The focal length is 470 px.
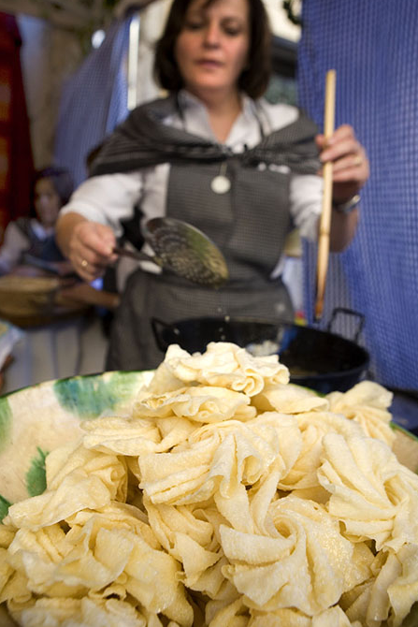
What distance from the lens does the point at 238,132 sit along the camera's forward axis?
137cm

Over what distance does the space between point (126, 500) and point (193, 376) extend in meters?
0.12

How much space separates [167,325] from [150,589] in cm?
53

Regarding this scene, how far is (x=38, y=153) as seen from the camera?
12.2ft

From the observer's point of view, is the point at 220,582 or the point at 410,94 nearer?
the point at 220,582

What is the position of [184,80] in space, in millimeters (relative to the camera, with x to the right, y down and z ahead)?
(-74, -711, 1408)

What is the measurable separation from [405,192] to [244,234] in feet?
1.78

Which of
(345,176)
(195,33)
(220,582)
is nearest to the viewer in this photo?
(220,582)

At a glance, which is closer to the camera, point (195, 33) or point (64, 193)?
point (195, 33)

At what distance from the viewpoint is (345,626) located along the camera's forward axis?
0.29 m

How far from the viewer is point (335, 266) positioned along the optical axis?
5.70 feet

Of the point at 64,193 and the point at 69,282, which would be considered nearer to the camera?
the point at 69,282

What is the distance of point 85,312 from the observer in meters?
1.71

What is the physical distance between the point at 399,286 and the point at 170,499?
125 centimetres

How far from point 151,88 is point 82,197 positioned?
249cm

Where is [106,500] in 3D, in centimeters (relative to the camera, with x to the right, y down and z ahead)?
(-8, 14, 36)

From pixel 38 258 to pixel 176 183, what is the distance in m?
1.45

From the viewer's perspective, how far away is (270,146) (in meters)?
1.16

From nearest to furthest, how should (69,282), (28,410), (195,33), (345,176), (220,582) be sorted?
(220,582), (28,410), (345,176), (195,33), (69,282)

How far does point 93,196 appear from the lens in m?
1.16

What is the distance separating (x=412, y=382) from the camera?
1376 mm

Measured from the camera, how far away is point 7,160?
3.44m

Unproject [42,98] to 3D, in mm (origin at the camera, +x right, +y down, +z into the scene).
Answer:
(-1300, -1679, 3639)
